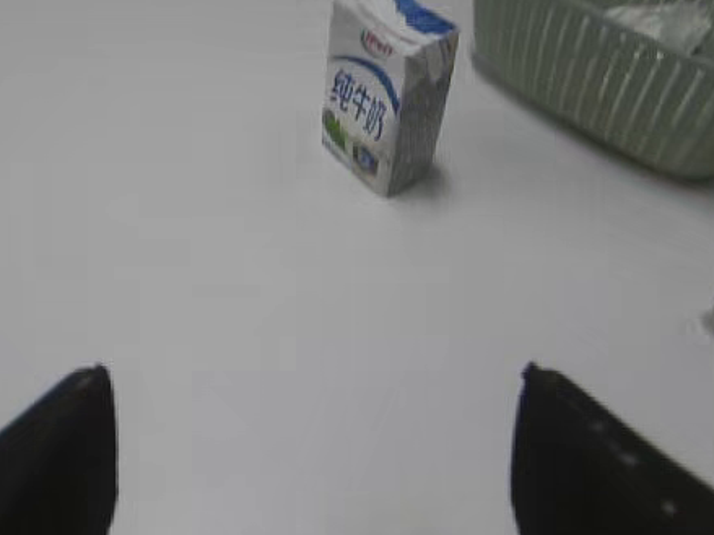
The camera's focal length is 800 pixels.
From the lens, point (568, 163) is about 0.518 m away.
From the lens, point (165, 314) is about 0.418 m away.
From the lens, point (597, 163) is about 0.520 m away.
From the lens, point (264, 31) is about 0.583 m away.
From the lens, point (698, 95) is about 0.446 m away.
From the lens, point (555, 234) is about 0.477 m away.
